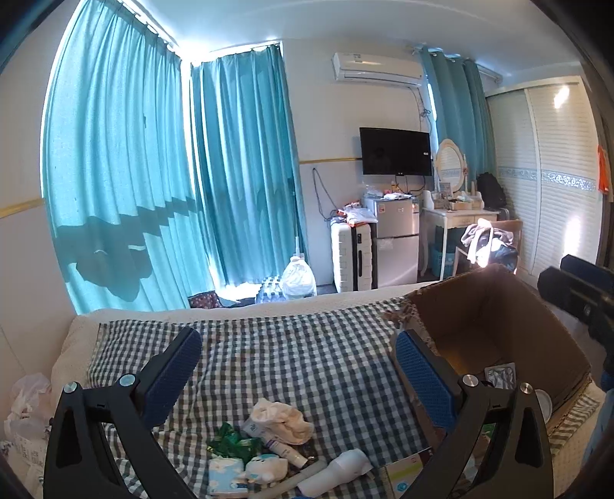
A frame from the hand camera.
front-most of the spot at pixel <104, 277>, the spot at pixel <236, 280>	spot at pixel <104, 277>
the spot at pixel <215, 180> to the spot at pixel <158, 269> straight line (centimeters)	112
the spot at pixel <236, 280> to the spot at pixel <195, 85> straight line (centimeters)	200
line length the spot at pixel <419, 170> to the spot at pixel <306, 93> (centimeters)	125
